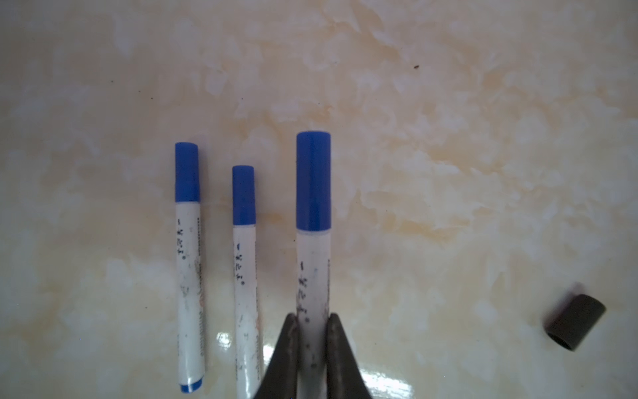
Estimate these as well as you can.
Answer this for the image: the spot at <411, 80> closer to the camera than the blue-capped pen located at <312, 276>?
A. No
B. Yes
A. No
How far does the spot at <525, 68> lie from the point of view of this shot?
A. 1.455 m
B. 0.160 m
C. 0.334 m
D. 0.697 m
B. 0.160 m
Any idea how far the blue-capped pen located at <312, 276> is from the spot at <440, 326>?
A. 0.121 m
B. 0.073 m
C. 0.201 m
A. 0.121 m
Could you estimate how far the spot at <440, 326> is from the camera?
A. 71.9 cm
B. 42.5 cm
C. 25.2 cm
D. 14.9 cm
D. 14.9 cm
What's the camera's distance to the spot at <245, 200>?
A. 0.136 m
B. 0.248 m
A. 0.136 m
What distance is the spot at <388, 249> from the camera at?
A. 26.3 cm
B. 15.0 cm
B. 15.0 cm
